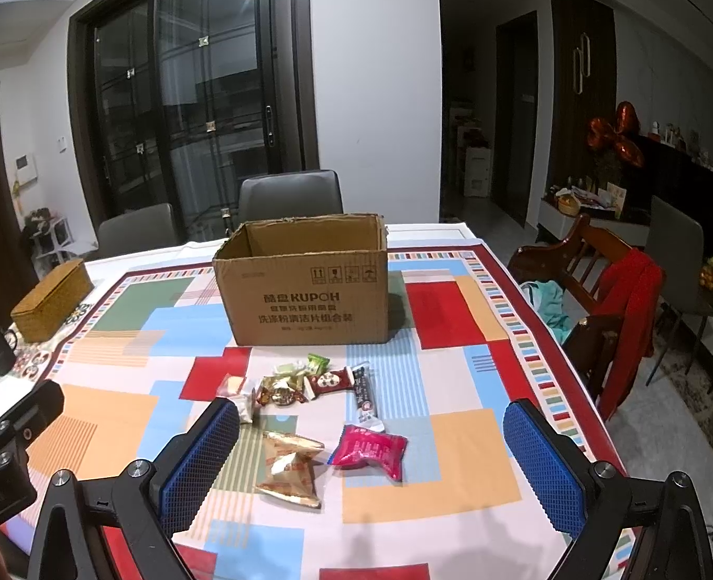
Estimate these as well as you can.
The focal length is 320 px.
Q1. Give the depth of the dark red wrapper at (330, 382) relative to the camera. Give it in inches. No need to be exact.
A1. 15 in

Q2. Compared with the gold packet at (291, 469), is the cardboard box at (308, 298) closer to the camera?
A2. No

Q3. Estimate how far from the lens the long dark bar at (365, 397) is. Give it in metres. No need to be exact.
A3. 0.36 m

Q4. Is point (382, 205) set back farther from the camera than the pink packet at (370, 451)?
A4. Yes

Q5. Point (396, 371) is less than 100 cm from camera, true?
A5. Yes

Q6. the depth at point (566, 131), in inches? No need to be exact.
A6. 74 in

